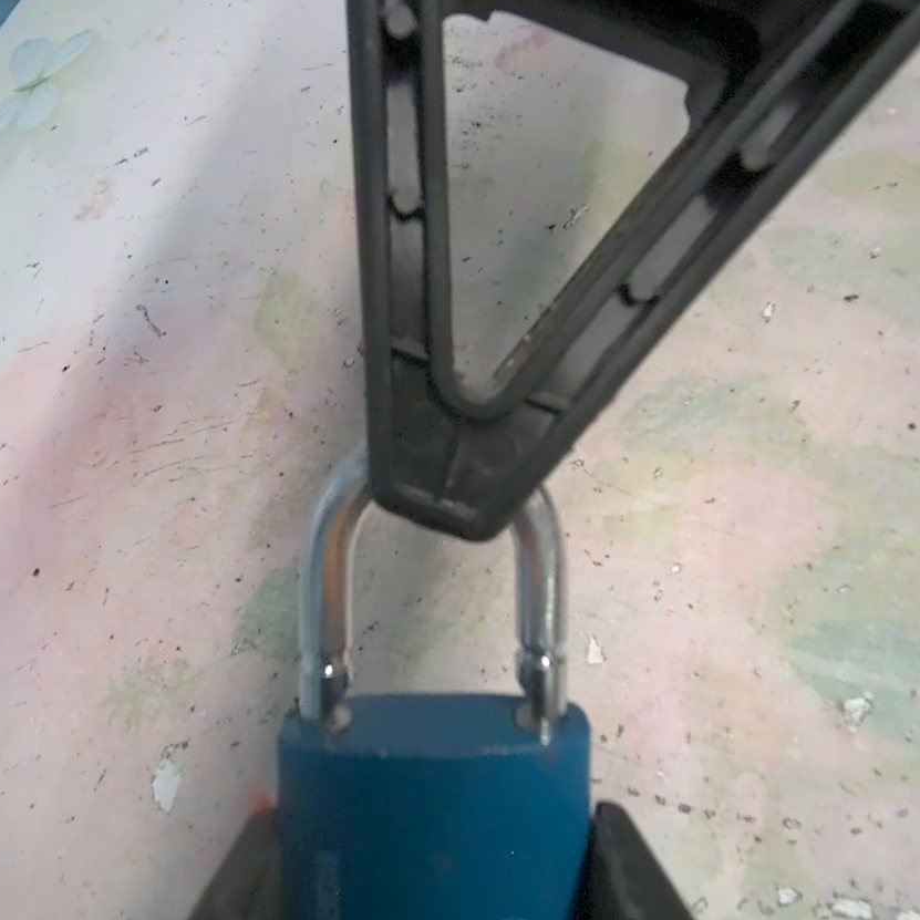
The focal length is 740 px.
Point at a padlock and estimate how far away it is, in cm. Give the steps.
Position in the image: (434, 818)
Opposite edges: (282, 730), (589, 730)
Span in the image = 589 - 282 = 307 px
Actual span: about 3.7 cm
Depth = focal length * actual span / span in the image = 740 * 3.7 / 307 = 8.9 cm
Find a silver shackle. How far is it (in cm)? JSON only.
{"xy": [538, 670], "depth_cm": 9.1}
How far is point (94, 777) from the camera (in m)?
0.24
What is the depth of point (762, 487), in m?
0.21
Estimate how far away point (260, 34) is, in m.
0.43
